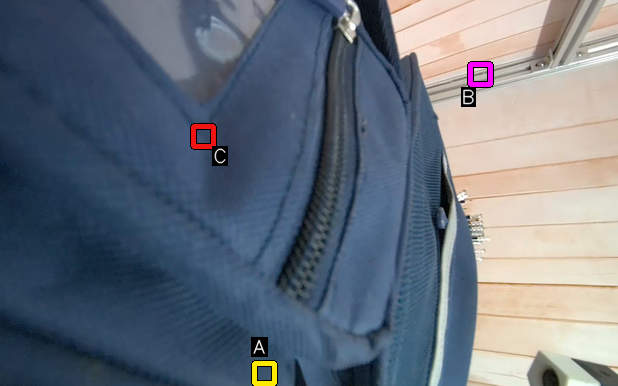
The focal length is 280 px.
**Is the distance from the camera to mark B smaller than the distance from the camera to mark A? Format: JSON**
{"answer": false}

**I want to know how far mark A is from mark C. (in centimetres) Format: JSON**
{"answer_cm": 5.9}

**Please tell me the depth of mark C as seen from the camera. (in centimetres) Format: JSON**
{"answer_cm": 5.3}

